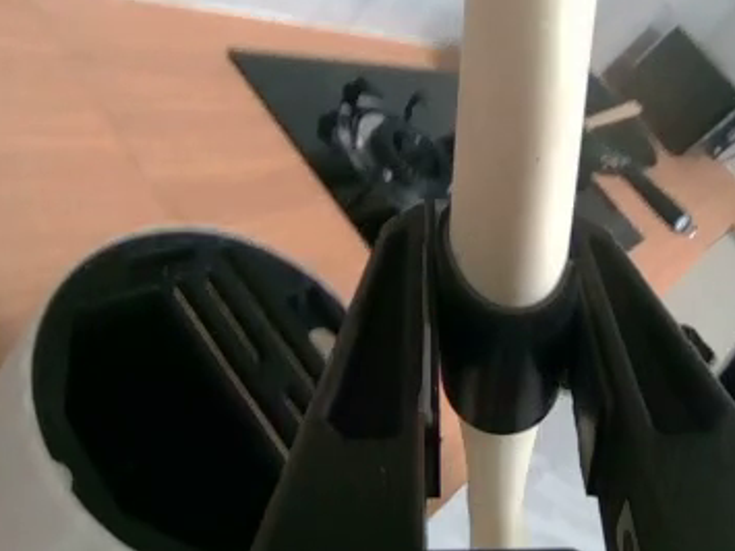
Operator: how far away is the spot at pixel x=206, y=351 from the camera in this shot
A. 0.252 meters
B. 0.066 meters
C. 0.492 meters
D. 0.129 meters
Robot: A
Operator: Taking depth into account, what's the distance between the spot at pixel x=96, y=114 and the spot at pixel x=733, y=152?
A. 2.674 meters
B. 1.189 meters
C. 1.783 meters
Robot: C
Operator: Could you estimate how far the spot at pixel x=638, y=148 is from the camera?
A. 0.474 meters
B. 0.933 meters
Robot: B
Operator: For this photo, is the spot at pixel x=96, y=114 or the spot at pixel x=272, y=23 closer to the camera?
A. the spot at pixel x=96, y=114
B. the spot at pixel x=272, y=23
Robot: A
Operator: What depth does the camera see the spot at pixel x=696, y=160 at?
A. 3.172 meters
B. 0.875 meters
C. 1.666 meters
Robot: C
